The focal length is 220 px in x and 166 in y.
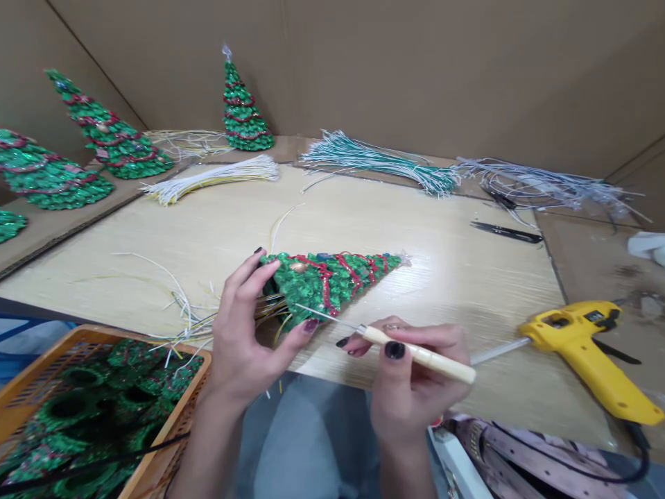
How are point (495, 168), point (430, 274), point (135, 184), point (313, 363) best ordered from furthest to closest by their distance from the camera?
point (495, 168), point (135, 184), point (430, 274), point (313, 363)

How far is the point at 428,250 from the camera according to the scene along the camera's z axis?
12.22 inches

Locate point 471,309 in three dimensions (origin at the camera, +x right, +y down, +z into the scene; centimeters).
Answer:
(16.5, 9.5, 24.7)

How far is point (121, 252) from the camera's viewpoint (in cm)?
31.0

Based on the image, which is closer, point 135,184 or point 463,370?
point 463,370

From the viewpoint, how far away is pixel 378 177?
0.433 meters

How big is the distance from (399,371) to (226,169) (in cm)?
47.6

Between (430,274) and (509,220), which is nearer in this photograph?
(430,274)

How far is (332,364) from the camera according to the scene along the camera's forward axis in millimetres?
214

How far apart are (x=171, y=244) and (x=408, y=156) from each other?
1.709 feet

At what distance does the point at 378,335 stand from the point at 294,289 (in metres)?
0.073

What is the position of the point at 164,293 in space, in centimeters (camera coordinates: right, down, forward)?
(-19.5, 6.8, 26.5)

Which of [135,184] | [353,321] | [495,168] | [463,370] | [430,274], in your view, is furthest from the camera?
[495,168]

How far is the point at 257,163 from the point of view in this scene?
431mm

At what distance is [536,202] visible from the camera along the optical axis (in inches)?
15.39

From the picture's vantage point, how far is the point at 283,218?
358mm

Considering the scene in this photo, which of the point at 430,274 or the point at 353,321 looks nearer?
the point at 353,321

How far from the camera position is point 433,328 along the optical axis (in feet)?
0.431

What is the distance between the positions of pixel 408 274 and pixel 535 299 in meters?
0.160

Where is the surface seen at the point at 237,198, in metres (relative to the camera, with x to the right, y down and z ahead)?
(-0.164, -0.119, 0.392)

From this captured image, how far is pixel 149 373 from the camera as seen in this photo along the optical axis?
2.416 feet

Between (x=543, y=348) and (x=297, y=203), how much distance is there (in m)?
0.403

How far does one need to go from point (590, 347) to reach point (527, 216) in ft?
0.916
